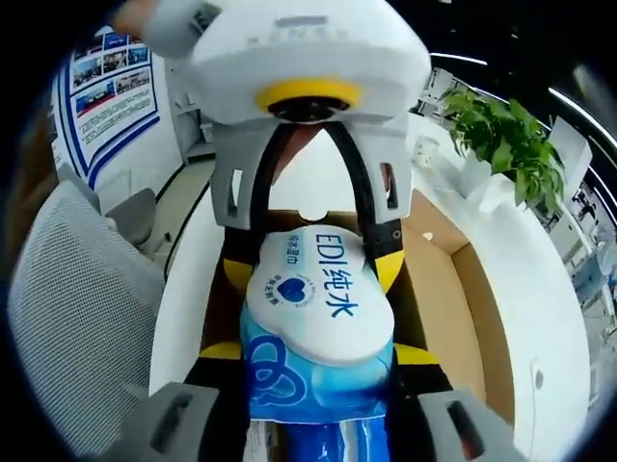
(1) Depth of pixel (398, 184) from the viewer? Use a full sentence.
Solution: From the viewpoint of this photo, pixel (398, 184) is 10 cm away.
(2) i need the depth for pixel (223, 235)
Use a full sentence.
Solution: Pixel (223, 235) appears at a camera distance of 28 cm.
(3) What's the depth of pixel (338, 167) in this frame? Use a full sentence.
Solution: The range from the camera to pixel (338, 167) is 42 cm.
